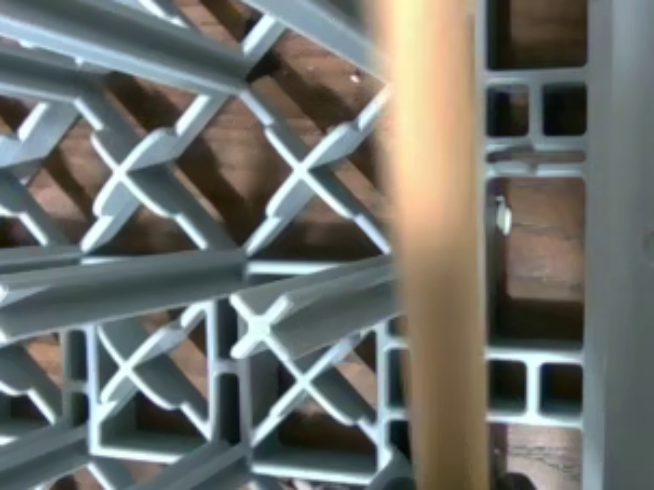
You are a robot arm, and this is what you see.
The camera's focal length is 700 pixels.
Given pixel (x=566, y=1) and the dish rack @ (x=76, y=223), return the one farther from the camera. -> dish rack @ (x=76, y=223)
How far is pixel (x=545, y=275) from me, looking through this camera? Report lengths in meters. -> 0.167
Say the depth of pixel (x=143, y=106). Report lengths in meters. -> 0.217
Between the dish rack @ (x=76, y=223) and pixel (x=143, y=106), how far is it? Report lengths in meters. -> 0.044
